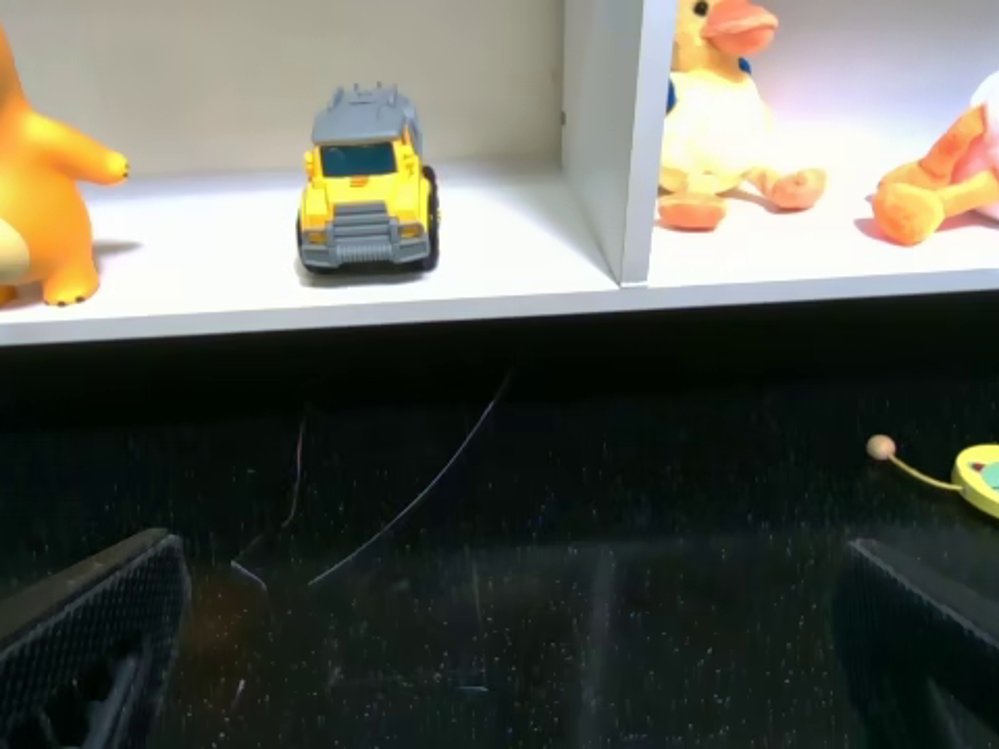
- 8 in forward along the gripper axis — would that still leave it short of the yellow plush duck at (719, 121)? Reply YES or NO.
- YES
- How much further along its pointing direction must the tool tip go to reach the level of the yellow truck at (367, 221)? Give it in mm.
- It's 210 mm.
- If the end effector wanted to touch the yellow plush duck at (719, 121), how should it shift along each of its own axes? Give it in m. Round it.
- The TCP reaches the yellow plush duck at (719, 121) after a tool-frame translation of 0.11 m to the right, 0.04 m up and 0.31 m forward.
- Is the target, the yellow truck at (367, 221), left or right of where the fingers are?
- Left, that's it.
